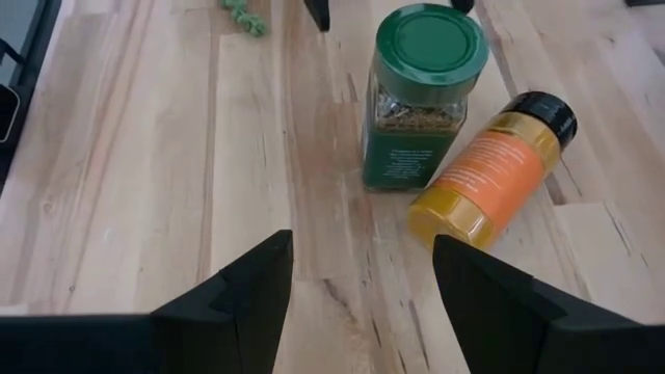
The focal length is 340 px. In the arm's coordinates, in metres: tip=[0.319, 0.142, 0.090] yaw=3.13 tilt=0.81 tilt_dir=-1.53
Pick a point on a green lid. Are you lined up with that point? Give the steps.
Green lid: pixel (432, 50)
Where the gripper would land if lowered vertically: (360, 292)
Gap right in the image ≈ 0.028 m
Gap up in the image ≈ 0.075 m
Image right, in the arm's axes = (cos(yaw), sin(yaw)) = (cos(3.13), sin(3.13)) = (-1.000, 0.012)
Image up, in the arm's axes = (-sin(yaw), cos(yaw)) = (-0.012, -1.000)
Move = gap right × image right + gap up × image up = 0.028 × (-1.000, 0.012) + 0.075 × (-0.012, -1.000) = (-0.029, -0.075) m
Target = tip + move = (0.319, 0.142) + (-0.029, -0.075) = (0.290, 0.067) m
Length of the move = √((-0.029)² + (-0.075)²) = 0.080 m
Lined up (within 0.02 m)? 0.080 ≥ 0.02, so no
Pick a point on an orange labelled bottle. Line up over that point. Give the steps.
Orange labelled bottle: pixel (474, 197)
Where the gripper would land if lowered vertically: (360, 292)
Gap right in the image ≈ 0.059 m
Gap up in the image ≈ 0.040 m
Image right, in the arm's axes = (cos(yaw), sin(yaw)) = (cos(3.13), sin(3.13)) = (-1.000, 0.012)
Image up, in the arm's axes = (-sin(yaw), cos(yaw)) = (-0.012, -1.000)
Move = gap right × image right + gap up × image up = 0.059 × (-1.000, 0.012) + 0.040 × (-0.012, -1.000) = (-0.059, -0.039) m
Target = tip + move = (0.319, 0.142) + (-0.059, -0.039) = (0.260, 0.103) m
Length of the move = √((-0.059)² + (-0.039)²) = 0.071 m
Lined up to begin with (within 0.02 m)? 0.071 ≥ 0.02, so no
